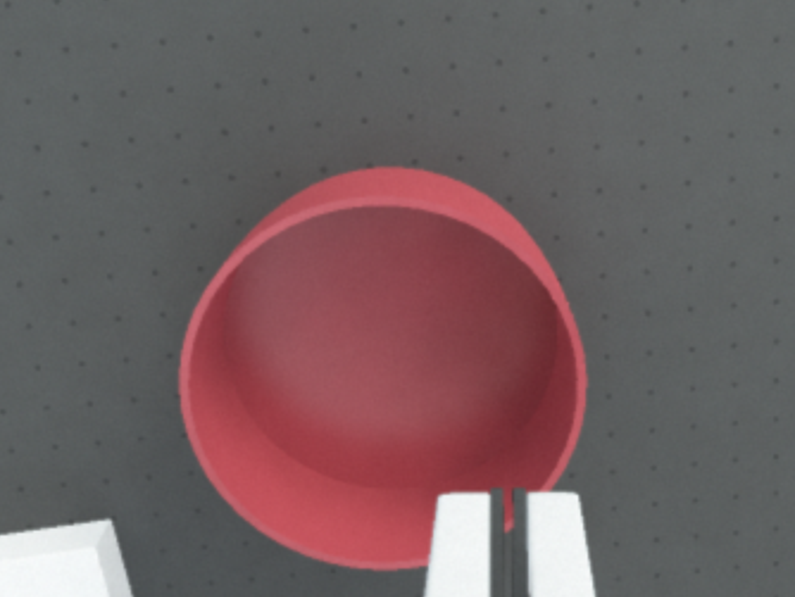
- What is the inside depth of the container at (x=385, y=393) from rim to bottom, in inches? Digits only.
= 1
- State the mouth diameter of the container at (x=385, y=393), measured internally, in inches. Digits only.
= 3
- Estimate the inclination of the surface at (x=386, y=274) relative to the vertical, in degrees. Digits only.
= 90
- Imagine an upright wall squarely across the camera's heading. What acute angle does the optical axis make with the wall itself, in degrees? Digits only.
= 19
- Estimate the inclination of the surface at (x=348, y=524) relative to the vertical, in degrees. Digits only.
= 1
